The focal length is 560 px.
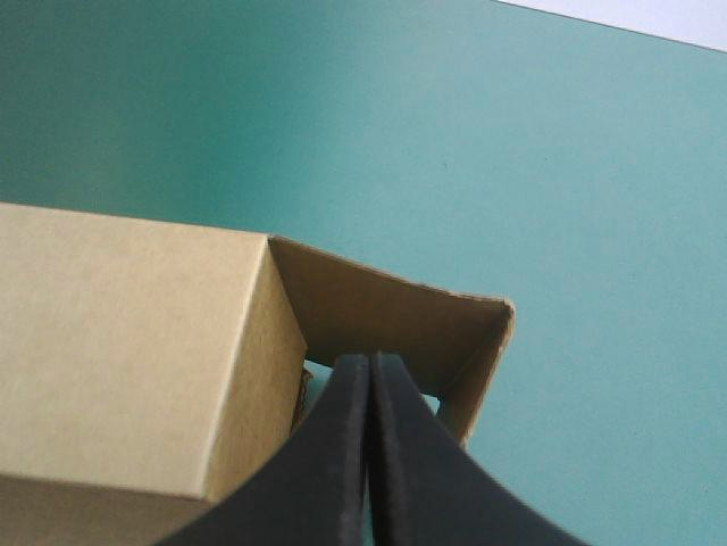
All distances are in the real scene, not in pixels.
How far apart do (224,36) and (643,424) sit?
49.5 centimetres

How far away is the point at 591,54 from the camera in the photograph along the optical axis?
0.56 meters

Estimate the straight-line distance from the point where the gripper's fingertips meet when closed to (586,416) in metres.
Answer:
0.35

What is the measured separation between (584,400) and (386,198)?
22.2cm

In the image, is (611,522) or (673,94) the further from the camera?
(673,94)

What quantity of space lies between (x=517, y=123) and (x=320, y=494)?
497 millimetres

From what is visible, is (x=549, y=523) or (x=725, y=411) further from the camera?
(x=725, y=411)

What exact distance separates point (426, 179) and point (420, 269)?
0.09 meters

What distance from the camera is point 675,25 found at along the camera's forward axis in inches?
22.82

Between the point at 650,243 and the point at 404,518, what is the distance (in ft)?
1.56

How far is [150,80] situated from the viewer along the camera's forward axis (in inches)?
20.66

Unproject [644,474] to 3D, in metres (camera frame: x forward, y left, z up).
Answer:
(0.401, -0.199, -0.161)

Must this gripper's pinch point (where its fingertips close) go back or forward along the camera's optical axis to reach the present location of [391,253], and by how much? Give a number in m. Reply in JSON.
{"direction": "forward", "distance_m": 0.341}

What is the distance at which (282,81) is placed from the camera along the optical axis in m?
0.53

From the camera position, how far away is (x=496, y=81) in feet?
1.78

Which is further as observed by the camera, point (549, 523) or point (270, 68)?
point (270, 68)

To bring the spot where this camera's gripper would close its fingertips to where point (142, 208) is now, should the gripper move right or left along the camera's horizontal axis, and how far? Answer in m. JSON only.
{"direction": "left", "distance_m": 0.185}

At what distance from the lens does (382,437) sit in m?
0.09

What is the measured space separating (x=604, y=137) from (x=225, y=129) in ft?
1.14

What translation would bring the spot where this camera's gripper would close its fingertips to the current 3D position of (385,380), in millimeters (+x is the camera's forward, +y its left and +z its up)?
(-18, -3, 7)

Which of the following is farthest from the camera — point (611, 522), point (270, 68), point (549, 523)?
point (270, 68)

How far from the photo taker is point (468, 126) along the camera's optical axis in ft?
1.70

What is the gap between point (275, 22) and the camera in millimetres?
560

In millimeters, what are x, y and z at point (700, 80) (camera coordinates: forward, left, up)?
(552, -329, 162)

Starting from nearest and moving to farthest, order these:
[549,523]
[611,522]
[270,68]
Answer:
1. [549,523]
2. [611,522]
3. [270,68]

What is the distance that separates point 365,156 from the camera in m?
0.50

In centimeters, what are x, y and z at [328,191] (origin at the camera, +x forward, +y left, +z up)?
(48.4, 2.9, 4.7)
